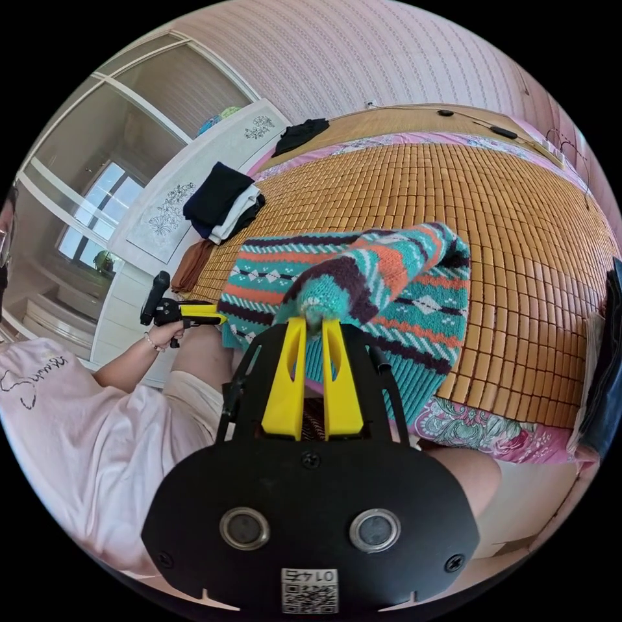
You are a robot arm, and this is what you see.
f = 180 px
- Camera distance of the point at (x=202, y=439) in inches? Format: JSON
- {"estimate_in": 10.5}
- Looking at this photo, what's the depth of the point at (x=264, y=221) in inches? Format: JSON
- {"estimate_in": 27.3}
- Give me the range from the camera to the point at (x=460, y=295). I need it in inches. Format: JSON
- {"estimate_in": 9.4}
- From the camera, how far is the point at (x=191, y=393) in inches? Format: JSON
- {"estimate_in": 14.3}
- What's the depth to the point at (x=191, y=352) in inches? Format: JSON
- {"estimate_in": 19.1}
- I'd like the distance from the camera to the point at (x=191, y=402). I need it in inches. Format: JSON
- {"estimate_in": 13.5}
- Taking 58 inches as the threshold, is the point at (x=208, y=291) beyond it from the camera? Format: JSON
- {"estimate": false}
